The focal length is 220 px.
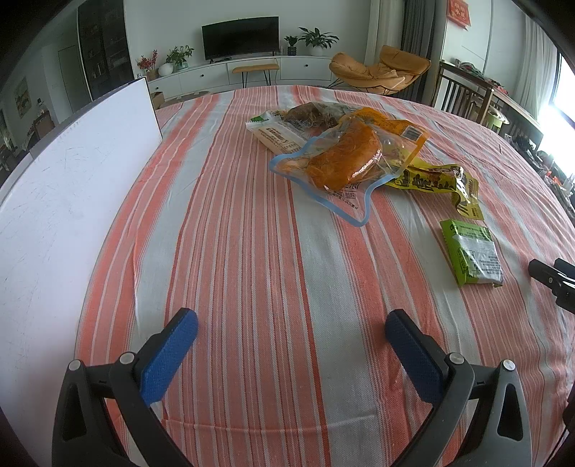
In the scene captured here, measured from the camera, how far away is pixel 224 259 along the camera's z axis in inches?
6.02

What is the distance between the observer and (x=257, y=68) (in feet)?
5.979

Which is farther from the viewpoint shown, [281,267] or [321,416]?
[281,267]

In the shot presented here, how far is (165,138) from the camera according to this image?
0.278 meters

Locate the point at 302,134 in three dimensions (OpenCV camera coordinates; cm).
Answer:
(1.7, -14.5, 25.6)

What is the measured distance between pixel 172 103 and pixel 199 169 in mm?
2662

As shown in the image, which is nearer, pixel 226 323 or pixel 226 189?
pixel 226 323

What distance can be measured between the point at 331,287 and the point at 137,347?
13.7 centimetres

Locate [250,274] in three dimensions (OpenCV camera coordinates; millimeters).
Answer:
(-26, 17, 146)

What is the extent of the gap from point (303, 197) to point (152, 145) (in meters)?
0.237

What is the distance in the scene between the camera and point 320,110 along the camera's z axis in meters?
0.259

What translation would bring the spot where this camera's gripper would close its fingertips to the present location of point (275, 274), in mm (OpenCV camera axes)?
(-9, -17, 16)

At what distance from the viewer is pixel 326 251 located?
0.513ft

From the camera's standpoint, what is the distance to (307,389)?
104mm

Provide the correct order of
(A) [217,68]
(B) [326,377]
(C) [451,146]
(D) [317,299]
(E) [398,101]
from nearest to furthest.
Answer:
(B) [326,377], (D) [317,299], (C) [451,146], (E) [398,101], (A) [217,68]

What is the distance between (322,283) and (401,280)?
0.189ft

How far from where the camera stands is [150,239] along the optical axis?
6.41 inches

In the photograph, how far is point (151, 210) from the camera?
18.4cm

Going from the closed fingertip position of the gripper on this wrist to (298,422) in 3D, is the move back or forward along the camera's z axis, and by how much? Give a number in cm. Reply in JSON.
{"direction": "back", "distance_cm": 3.8}

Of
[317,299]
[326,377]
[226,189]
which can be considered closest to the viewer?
[326,377]

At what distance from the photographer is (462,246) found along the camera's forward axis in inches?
5.64

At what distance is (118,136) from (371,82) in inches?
74.34

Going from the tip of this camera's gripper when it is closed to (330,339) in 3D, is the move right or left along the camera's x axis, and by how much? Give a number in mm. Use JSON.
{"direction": "right", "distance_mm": 24}

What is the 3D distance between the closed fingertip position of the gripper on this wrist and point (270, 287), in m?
0.018

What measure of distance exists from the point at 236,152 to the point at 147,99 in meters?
0.166

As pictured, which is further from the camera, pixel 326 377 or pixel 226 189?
pixel 226 189

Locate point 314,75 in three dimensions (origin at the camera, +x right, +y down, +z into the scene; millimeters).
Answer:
(297, -2027, 2010)
